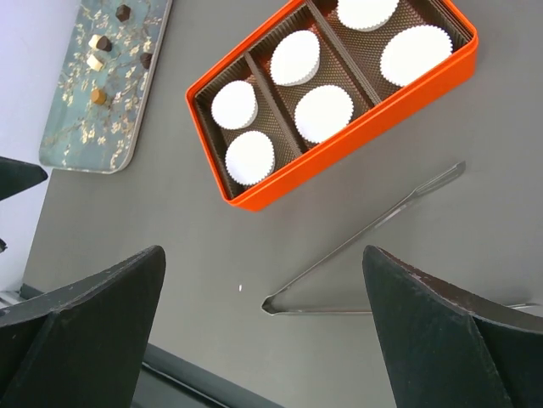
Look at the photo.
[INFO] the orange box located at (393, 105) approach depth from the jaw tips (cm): 22.1
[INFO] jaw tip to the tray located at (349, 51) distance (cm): 36.2
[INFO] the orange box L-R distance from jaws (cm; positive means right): +13.1
